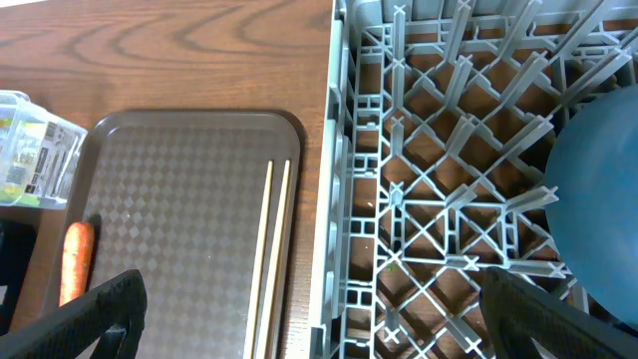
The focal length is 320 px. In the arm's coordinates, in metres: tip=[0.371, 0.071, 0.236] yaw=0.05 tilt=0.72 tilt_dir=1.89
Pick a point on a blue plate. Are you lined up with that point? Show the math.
Blue plate: at (598, 189)
Going straight down, the gripper lands at: (371, 275)
Gap right in the image: about 0.161 m
Gap up in the image: about 0.060 m
Image right, in the arm's axes = (cos(yaw), sin(yaw)) = (cos(0.05), sin(0.05)) = (0.999, 0.050)
Image up, in the arm's axes = (-sin(yaw), cos(yaw)) = (-0.050, 0.999)
Move = gap right * image right + gap up * image up = 0.161 * (0.999, 0.050) + 0.060 * (-0.050, 0.999) = (0.158, 0.068) m
Goal = tip + move = (0.371, 0.071) + (0.158, 0.068) = (0.529, 0.139) m
Distance to move = sqrt(0.158^2 + 0.068^2) = 0.172 m
Lined up (within 0.02 m)? 0.172 >= 0.02, so no
